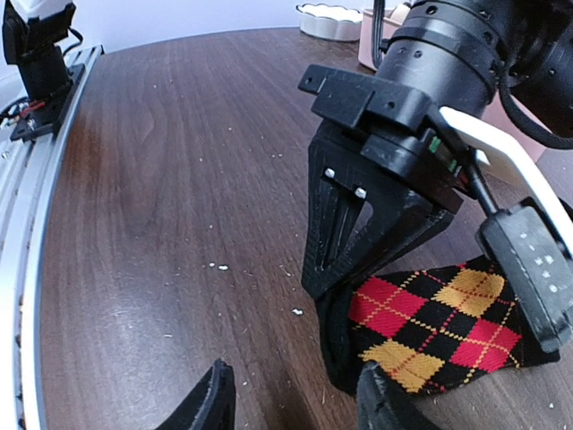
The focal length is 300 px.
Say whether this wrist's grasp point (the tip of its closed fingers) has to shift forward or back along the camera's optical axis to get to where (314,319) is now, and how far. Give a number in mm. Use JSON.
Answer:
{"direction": "forward", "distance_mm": 65}

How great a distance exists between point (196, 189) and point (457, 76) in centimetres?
17.9

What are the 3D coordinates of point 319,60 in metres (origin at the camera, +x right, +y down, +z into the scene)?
(0.040, -0.218, 0.397)

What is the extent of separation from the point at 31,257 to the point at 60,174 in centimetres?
8.9

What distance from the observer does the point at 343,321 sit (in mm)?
147

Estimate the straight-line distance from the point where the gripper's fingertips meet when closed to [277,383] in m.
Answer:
0.050

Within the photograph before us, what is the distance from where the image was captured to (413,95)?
85 millimetres

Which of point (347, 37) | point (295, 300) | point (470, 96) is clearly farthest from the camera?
point (347, 37)

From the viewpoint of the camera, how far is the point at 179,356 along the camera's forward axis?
0.446ft

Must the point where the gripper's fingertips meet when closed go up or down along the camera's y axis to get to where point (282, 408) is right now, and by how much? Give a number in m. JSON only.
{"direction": "down", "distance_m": 0.039}

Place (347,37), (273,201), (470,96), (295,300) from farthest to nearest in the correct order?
(347,37) → (273,201) → (295,300) → (470,96)

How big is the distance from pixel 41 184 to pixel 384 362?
0.294 metres

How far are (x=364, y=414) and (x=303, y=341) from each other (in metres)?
0.070

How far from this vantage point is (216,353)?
0.140 metres

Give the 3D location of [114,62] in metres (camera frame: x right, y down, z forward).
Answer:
(-0.280, -0.239, 0.383)

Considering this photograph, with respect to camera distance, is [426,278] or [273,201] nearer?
[426,278]

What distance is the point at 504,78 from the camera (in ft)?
0.363

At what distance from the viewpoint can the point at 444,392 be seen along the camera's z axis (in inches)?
5.09

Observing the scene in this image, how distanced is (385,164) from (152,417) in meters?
0.152

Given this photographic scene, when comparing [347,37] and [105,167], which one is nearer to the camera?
[105,167]

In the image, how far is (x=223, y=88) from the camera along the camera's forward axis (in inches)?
12.60

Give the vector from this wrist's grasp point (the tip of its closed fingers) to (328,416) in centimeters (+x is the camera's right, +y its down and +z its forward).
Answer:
(1.6, 4.3, 3.0)

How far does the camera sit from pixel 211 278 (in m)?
0.168

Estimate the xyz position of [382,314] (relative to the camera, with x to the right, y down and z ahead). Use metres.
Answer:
(0.050, 0.056, 0.156)

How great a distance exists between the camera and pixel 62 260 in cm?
16.2

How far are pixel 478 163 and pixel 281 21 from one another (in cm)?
59.7

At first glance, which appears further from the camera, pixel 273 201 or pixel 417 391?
pixel 273 201
